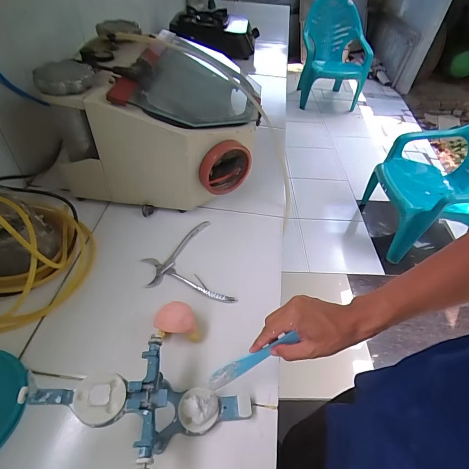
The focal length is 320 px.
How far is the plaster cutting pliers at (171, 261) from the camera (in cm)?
60.9
